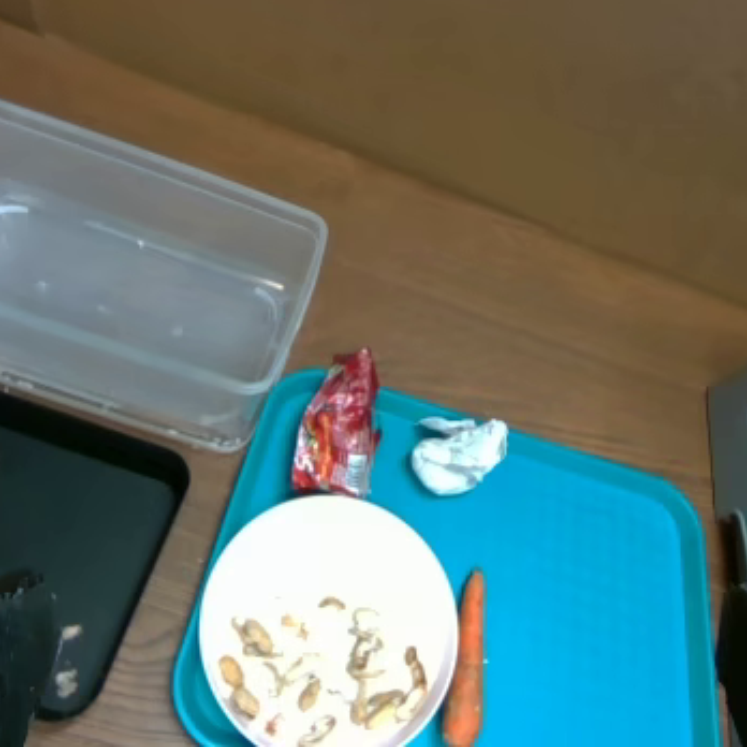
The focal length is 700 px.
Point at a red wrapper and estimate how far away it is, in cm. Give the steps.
Position in the image: (338, 436)
Opposite edges: (329, 491), (351, 355)
Size in the image = √((351 - 329)² + (491 - 355)²) = 138 px
True size ≈ 11.4 cm
Distance = focal length · true size / size in the image = 700 · 11.4 / 138 = 57.8 cm
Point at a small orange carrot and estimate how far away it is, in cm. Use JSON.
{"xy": [462, 702], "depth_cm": 48.2}
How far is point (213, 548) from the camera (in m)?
0.516
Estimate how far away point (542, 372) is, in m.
0.702
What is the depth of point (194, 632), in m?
0.475
